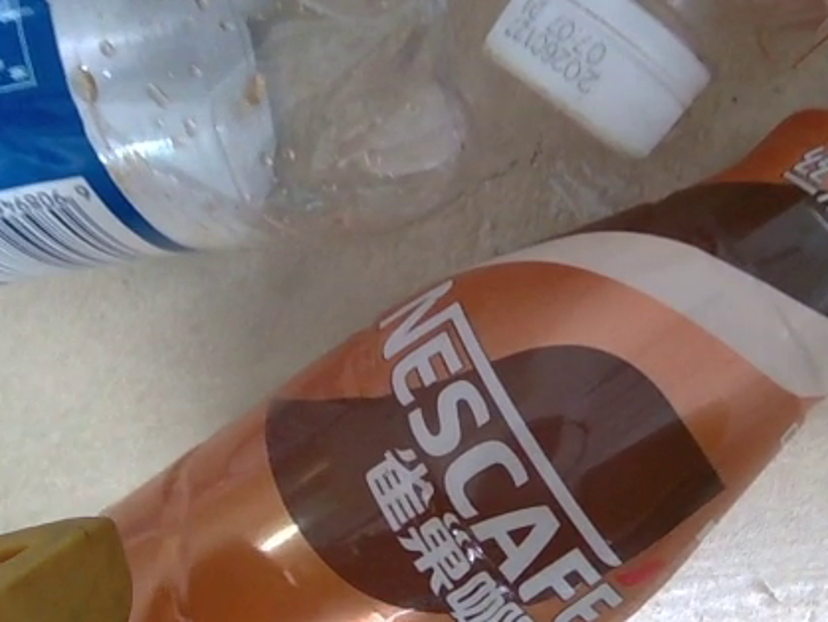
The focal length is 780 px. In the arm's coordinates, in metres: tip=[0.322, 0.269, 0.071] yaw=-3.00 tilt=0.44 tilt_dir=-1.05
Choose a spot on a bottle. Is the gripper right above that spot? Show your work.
Bottle: pixel (448, 508)
Going straight down, the gripper lands at: (514, 557)
Gap right in the image ≈ -0.007 m
Gap up in the image ≈ 0.006 m
Image right, in the arm's axes = (cos(yaw), sin(yaw)) = (cos(-3.00), sin(-3.00)) = (-0.990, -0.141)
Image up, in the arm's axes = (-sin(yaw), cos(yaw)) = (0.141, -0.990)
Move = gap right × image right + gap up × image up = -0.007 × (-0.990, -0.141) + 0.006 × (0.141, -0.990) = (0.008, -0.005) m
New position = tip + move = (0.322, 0.269) + (0.008, -0.005) = (0.330, 0.264) m
Distance to move = √(0.008² + (-0.005)²) = 0.009 m
Lined up (within 0.02 m)? 0.009 < 0.02, so yes
